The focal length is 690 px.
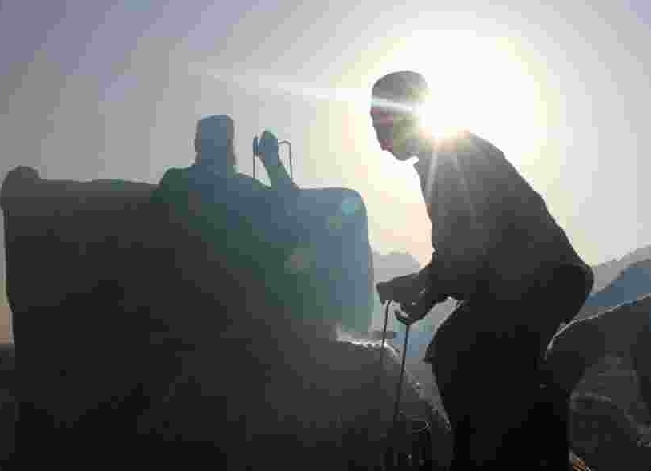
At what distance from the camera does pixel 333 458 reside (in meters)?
7.12

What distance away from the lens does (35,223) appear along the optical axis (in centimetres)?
1193

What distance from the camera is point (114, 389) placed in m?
9.99

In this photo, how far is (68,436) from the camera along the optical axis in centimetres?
1037

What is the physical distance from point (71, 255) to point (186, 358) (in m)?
4.72

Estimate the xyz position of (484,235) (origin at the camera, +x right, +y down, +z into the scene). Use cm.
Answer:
(69, 0, 300)

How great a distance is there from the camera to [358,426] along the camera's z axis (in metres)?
7.24

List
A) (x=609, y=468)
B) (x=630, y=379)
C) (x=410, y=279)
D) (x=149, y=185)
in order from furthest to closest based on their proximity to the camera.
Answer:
(x=630, y=379) > (x=609, y=468) > (x=149, y=185) > (x=410, y=279)

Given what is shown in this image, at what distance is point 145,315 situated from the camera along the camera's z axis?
8770 millimetres

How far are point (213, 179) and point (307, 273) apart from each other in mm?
1679

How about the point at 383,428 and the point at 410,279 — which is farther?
the point at 383,428

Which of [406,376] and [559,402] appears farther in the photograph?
[406,376]

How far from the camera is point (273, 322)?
8.21m

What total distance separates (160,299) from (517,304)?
6344 millimetres

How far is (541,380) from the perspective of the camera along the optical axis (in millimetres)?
2856

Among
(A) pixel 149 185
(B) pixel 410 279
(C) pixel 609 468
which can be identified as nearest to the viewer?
(B) pixel 410 279

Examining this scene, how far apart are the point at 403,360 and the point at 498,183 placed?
1.01 meters

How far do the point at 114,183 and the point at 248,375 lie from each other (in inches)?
236

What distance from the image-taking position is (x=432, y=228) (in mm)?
3222

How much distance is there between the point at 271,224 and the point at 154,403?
2539 mm

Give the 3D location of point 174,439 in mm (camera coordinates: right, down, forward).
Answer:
(-1654, 2228, 7437)

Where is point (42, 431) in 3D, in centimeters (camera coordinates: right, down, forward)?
(-444, 307, 1063)
